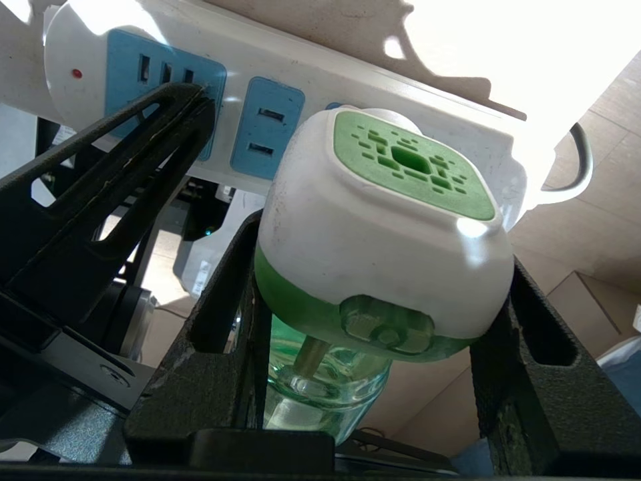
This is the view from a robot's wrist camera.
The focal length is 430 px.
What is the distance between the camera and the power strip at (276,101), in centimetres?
Around 14.9 cm.
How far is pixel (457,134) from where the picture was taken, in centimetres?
Around 16.1 cm.
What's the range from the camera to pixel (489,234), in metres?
Around 0.089 m.
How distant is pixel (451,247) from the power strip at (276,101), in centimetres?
Around 9.1 cm.
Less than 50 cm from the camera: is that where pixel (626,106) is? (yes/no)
No.
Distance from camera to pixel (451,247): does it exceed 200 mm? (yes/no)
No.
